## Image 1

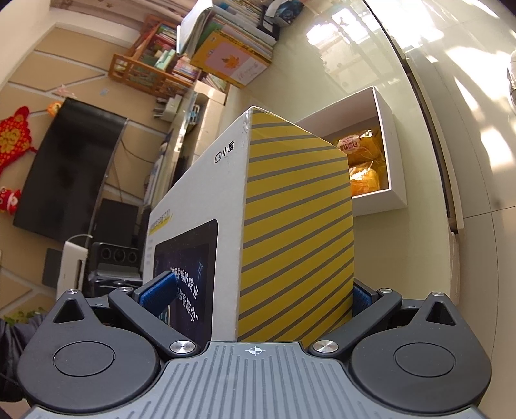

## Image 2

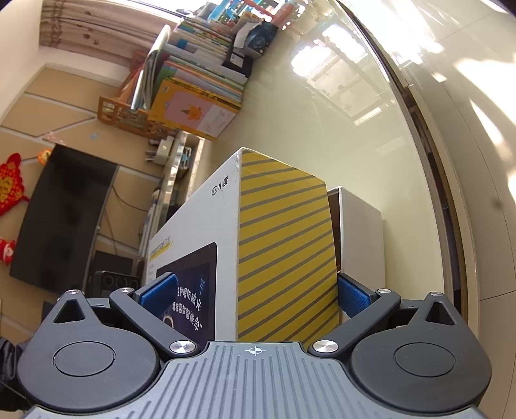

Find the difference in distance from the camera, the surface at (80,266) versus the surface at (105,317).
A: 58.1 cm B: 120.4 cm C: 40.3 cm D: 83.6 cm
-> B
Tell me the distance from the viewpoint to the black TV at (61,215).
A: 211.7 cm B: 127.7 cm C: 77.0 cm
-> B
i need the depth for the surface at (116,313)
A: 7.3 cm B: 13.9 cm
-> A
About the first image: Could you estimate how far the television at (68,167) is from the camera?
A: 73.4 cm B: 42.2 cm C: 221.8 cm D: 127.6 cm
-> D
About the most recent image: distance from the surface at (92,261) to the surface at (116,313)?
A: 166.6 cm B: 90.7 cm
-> A
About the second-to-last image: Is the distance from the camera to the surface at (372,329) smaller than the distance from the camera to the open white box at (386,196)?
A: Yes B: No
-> A
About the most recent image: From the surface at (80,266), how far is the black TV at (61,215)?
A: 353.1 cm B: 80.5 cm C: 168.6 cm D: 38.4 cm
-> D
